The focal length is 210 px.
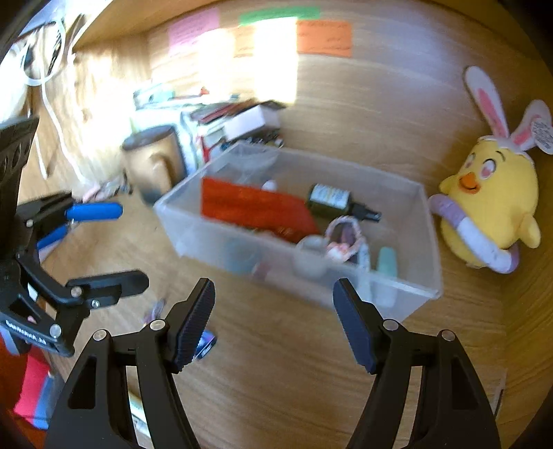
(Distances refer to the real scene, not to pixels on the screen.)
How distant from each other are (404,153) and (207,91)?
385mm

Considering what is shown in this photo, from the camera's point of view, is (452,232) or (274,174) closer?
(452,232)

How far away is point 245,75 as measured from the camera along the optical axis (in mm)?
313

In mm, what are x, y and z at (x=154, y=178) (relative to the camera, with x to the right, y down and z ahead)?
(-172, -73, 271)

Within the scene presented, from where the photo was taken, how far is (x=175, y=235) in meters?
0.213

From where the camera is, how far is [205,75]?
1.106ft

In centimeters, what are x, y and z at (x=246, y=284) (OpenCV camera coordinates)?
(-2.6, 5.7, 21.0)

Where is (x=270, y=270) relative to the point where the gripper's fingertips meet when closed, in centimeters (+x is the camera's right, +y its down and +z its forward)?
(-0.3, -0.1, 5.0)

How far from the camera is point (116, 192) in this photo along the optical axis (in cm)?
35.1

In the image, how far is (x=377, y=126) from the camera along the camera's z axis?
281mm

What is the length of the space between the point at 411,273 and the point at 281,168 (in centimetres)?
21.0

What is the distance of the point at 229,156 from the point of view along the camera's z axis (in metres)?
0.272

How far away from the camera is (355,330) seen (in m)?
0.078

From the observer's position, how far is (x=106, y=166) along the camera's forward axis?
36.8 cm

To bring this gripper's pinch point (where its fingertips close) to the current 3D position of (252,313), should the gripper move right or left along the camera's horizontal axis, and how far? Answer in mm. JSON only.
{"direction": "left", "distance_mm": 20}

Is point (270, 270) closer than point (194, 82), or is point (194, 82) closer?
point (270, 270)

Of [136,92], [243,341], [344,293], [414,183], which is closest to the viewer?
[344,293]

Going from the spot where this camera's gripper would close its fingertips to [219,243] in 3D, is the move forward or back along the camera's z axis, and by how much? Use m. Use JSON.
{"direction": "forward", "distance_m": 0.052}

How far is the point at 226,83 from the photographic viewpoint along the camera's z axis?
335 millimetres

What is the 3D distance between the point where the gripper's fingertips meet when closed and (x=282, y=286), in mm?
65

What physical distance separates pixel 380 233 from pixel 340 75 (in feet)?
0.798

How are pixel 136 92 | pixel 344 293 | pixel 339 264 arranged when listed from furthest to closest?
pixel 136 92
pixel 339 264
pixel 344 293

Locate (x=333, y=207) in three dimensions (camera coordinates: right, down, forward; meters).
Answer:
(0.071, -0.025, 0.242)

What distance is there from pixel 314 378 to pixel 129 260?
0.252 meters

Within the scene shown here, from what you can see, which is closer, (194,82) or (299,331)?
(299,331)

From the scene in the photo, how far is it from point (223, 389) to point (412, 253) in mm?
222

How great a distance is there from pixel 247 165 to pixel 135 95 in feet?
0.965
